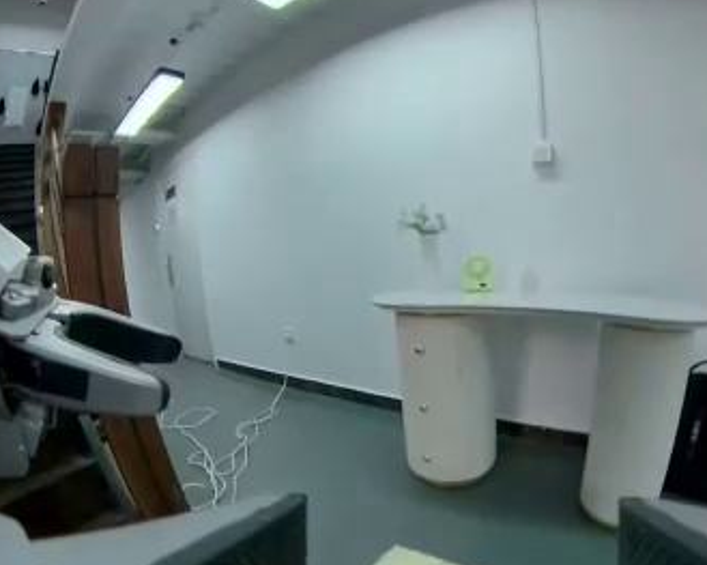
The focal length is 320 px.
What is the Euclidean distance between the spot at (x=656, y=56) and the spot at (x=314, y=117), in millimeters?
1785

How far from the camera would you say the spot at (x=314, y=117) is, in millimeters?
1982

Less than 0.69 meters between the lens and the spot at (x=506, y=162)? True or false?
false

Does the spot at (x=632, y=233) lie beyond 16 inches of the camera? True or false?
true

